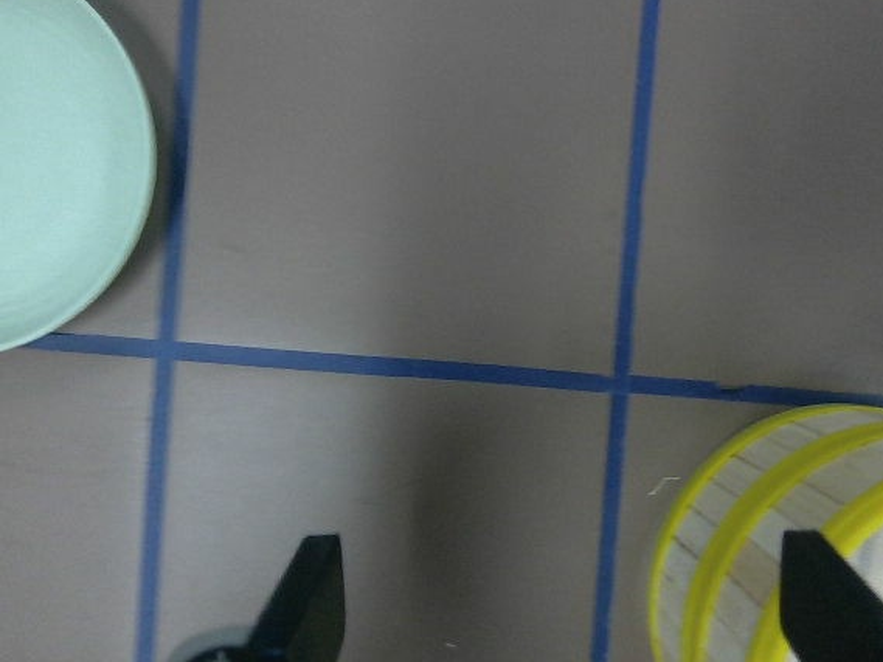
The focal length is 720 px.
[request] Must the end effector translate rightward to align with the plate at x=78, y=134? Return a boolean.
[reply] False
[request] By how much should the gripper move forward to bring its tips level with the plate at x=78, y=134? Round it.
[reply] 22 centimeters
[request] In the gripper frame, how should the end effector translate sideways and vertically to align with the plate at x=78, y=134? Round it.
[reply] Left: 23 centimeters, up: 12 centimeters
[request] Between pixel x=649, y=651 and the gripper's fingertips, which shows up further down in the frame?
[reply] Pixel x=649, y=651
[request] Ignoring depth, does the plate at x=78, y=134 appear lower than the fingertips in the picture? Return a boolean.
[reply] False
